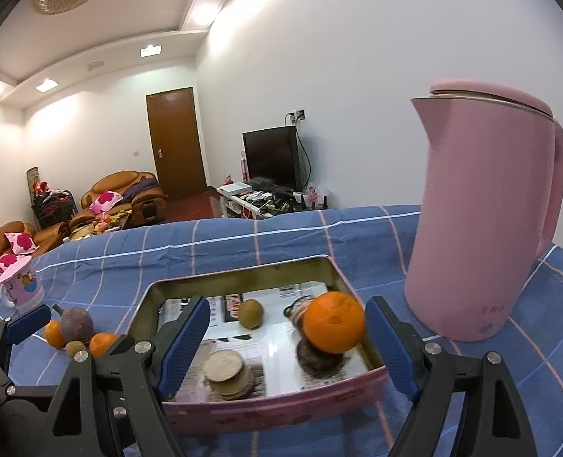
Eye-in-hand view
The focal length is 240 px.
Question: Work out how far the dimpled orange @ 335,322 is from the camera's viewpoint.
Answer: Close to 14.5 centimeters.

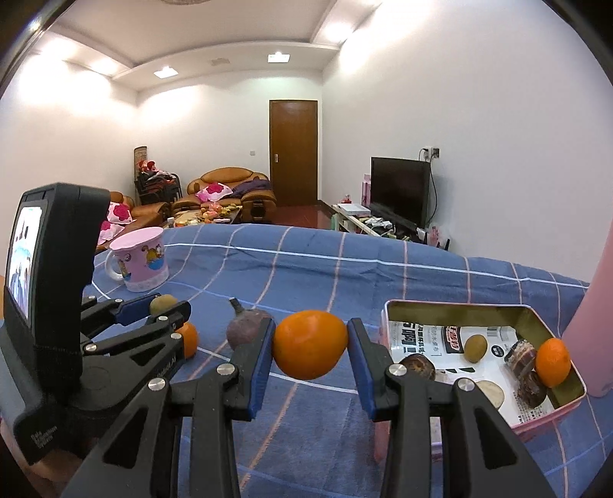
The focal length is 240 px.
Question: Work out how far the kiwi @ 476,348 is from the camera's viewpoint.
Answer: Close to 18.2 centimeters.

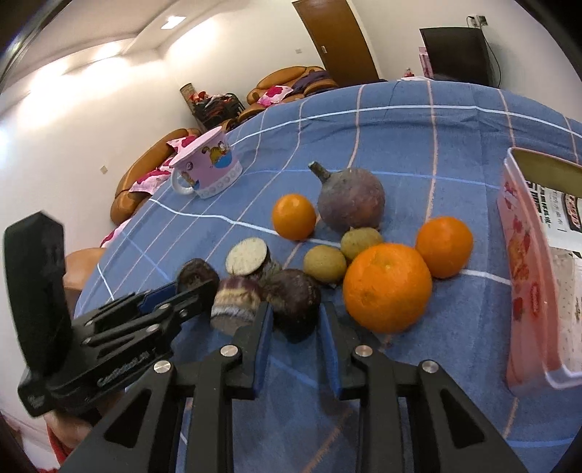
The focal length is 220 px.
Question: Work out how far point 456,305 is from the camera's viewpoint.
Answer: Close to 9.8 centimeters.

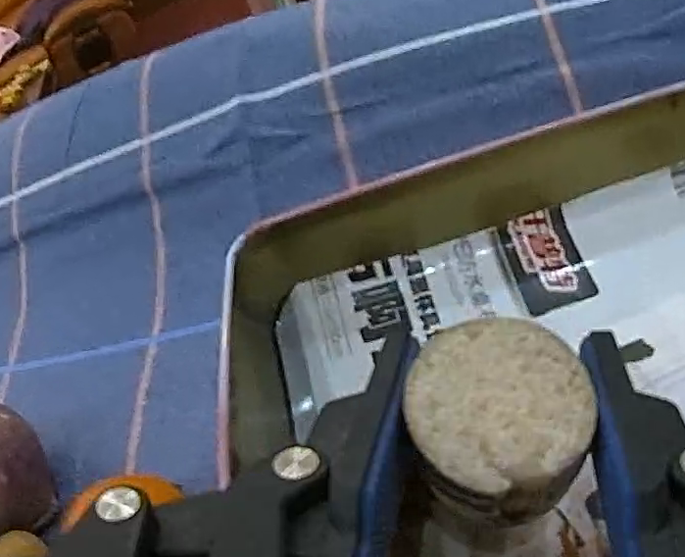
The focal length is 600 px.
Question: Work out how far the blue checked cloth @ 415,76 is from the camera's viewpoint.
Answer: Close to 22.1 centimeters.

